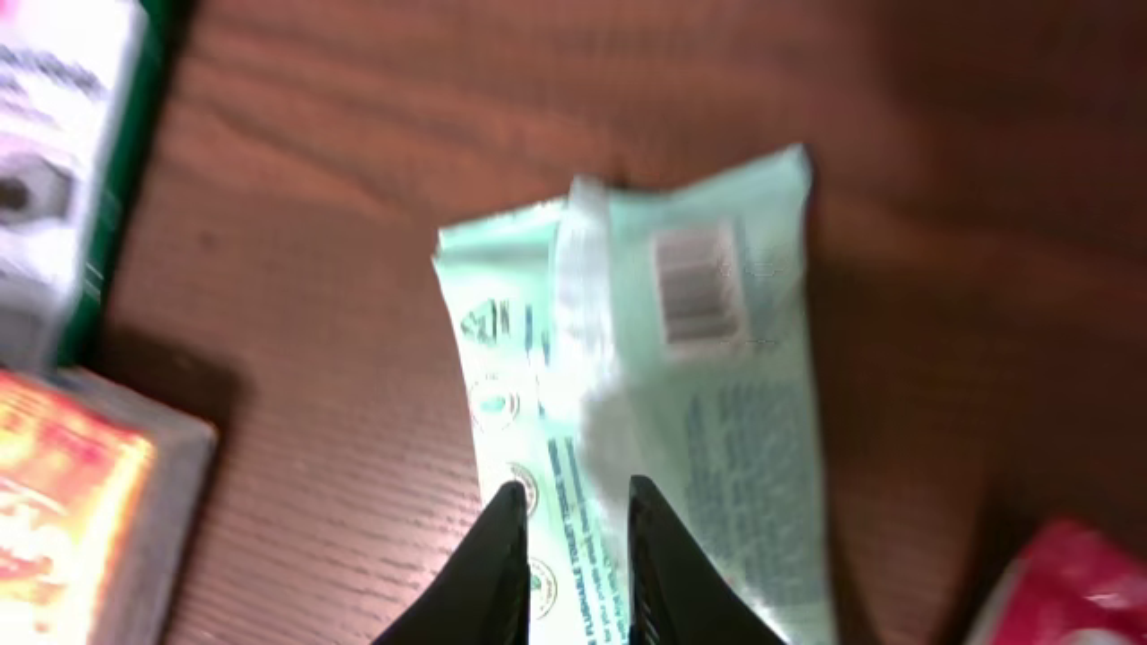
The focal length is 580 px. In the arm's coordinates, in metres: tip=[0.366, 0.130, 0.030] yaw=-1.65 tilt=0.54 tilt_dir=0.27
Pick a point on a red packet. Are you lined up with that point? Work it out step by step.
Red packet: at (1069, 599)
Spot straight below the gripper: (588, 504)
Error right in the picture ≈ 0.086 m
Error up in the picture ≈ -0.014 m
Picture right, in the arm's axes = (cos(yaw), sin(yaw)) = (cos(-1.65), sin(-1.65)) = (-0.079, -0.997)
Picture up, in the arm's axes = (-sin(yaw), cos(yaw)) = (0.997, -0.079)
Move = error right × picture right + error up × picture up = 0.086 × (-0.079, -0.997) + (-0.014) × (0.997, -0.079) = (-0.021, -0.085) m
New position = tip + move = (0.366, 0.130) + (-0.021, -0.085) = (0.345, 0.045) m
Length of the move = √((-0.021)² + (-0.085)²) = 0.088 m
Lined up (within 0.02 m)? 0.088 ≥ 0.02, so no
